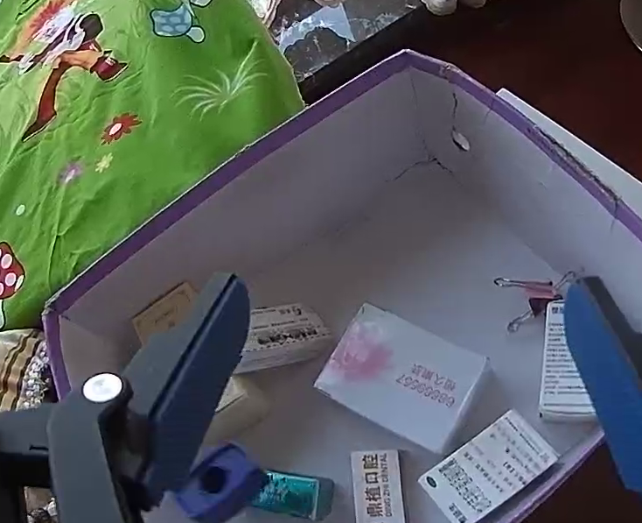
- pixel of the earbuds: not visible
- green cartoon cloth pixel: [48, 151]
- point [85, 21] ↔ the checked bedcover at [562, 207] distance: not in view
